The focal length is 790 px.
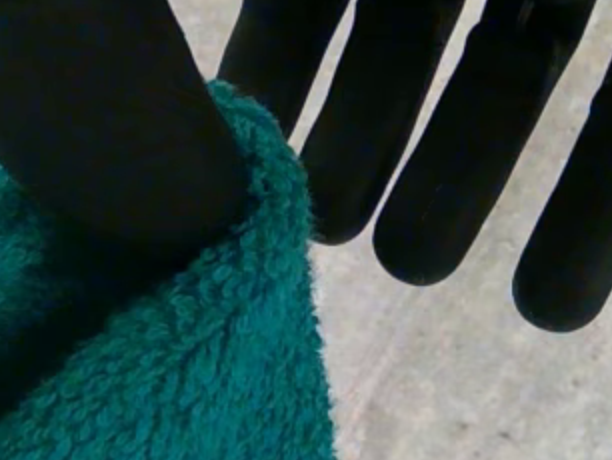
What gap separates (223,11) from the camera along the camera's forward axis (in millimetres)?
883

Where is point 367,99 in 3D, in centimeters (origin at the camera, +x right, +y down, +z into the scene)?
(1.0, -2.2, 13.7)

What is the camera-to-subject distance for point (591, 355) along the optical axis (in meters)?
0.67

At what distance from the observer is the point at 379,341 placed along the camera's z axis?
75.6 centimetres

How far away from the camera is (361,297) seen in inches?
30.30

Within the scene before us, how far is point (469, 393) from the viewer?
0.71 m

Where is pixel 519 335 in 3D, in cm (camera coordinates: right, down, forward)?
(19.1, 9.4, 69.7)

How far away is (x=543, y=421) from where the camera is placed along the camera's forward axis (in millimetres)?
678

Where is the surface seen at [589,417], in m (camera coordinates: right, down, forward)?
(0.244, 0.161, 0.661)

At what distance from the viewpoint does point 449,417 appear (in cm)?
71.6

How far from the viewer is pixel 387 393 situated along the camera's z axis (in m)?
0.75

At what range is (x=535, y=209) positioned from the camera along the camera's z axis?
70.6 cm
